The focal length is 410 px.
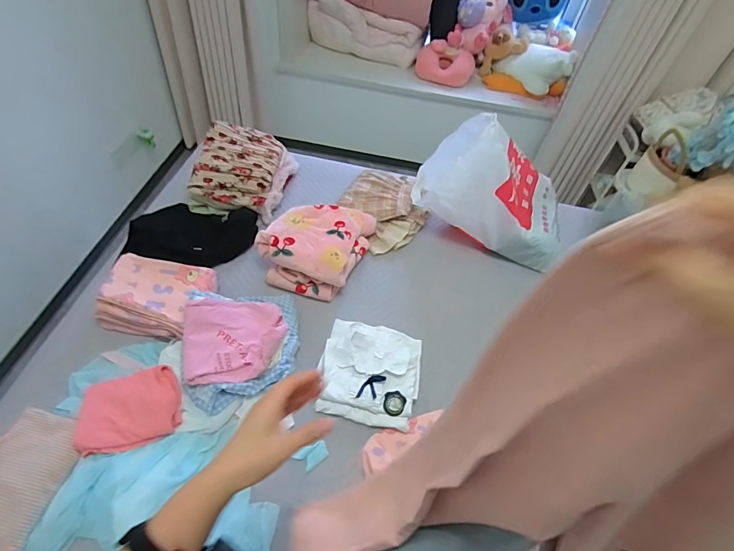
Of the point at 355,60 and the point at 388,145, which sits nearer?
the point at 355,60

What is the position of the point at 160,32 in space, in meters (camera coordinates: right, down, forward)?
(-0.946, -1.107, 1.882)

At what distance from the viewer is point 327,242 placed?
1.143 meters

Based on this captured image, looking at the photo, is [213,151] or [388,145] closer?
[213,151]

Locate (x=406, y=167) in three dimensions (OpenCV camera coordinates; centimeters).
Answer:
(24.1, -65.7, 255.3)

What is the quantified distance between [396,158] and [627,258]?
7.766 ft

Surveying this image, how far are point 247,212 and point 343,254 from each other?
359mm

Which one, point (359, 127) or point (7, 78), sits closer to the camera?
point (7, 78)

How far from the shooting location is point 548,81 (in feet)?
6.838

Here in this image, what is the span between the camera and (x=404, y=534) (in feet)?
1.998

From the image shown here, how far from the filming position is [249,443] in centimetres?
40.3

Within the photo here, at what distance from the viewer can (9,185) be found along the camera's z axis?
1.130m

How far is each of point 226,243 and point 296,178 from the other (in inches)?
15.47

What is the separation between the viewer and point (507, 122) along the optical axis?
2177 mm

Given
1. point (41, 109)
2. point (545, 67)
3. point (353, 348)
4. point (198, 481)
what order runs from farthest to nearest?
point (545, 67) > point (41, 109) > point (353, 348) > point (198, 481)

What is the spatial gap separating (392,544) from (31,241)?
1425 mm

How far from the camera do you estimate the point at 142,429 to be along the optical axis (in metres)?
0.856

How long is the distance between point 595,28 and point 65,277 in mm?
2358

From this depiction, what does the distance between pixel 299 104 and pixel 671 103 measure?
1720 millimetres

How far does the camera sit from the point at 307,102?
2290mm

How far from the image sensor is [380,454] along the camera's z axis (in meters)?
0.899

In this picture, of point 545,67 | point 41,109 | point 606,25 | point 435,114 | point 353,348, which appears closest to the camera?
point 353,348

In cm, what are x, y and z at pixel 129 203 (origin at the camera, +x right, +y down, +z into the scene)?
(-106.4, -32.1, 181.6)
